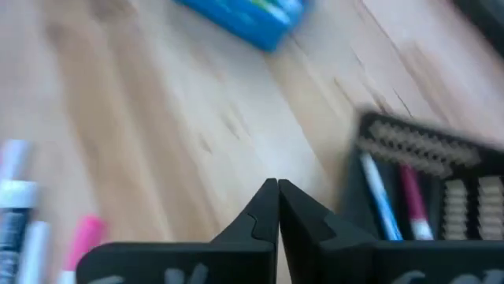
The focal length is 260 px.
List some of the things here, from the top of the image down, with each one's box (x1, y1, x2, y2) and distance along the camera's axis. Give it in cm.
blue box: [175, 0, 306, 51], 21.4 cm
black object: [337, 111, 504, 240], 19.0 cm
blue pen: [361, 153, 402, 241], 18.5 cm
pink marker: [401, 166, 433, 240], 17.9 cm
black marker: [0, 180, 38, 284], 18.0 cm
pink marker: [58, 216, 106, 284], 18.7 cm
white marker: [17, 221, 50, 284], 17.2 cm

